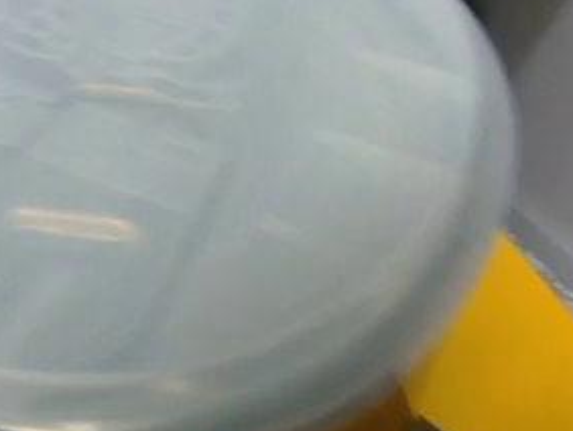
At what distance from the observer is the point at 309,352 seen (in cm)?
6.3

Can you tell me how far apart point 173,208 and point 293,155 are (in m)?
0.012

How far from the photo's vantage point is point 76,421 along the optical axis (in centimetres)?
5.7

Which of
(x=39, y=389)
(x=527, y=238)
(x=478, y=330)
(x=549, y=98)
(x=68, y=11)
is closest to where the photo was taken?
(x=39, y=389)

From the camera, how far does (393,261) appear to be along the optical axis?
67mm

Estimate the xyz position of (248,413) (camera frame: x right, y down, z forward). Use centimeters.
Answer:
(-0.3, 1.5, 6.1)

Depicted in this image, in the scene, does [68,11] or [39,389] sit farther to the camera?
[68,11]

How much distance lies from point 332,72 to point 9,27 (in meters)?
0.032

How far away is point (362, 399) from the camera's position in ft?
0.220

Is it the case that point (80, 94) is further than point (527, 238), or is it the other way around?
point (527, 238)

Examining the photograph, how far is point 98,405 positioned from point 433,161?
0.118 feet

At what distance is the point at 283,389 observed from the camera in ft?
0.203

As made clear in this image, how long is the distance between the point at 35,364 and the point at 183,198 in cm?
1.9

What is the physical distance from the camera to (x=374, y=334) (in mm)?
65

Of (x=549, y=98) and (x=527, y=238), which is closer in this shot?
(x=549, y=98)

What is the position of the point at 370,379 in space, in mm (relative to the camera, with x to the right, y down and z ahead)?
(7, 14, 66)

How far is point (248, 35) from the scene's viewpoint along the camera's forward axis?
0.079 meters

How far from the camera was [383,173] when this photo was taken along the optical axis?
0.072m

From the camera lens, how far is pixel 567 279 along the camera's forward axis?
65.6 cm

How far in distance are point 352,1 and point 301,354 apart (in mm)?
38

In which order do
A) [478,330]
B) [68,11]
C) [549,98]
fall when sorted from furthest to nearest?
[549,98], [478,330], [68,11]

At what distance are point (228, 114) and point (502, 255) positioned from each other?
17.6cm

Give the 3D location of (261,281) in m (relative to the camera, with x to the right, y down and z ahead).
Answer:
(-0.002, 0.005, 0.065)
